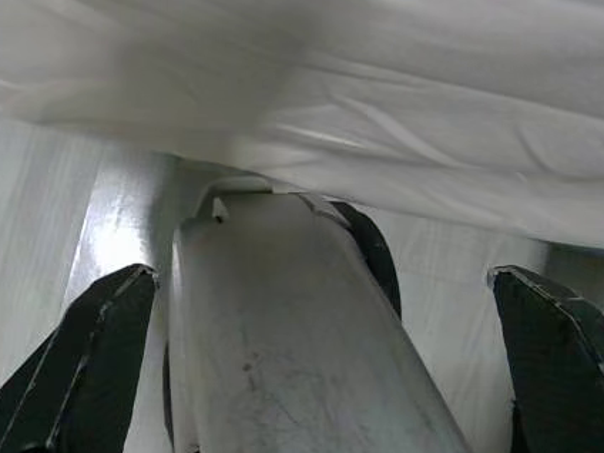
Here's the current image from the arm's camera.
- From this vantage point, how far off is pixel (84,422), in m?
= 0.08
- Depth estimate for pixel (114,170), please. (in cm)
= 49
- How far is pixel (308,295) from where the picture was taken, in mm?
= 164
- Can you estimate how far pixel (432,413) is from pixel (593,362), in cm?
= 6
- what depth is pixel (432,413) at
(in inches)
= 5
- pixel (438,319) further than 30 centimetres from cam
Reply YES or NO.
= YES
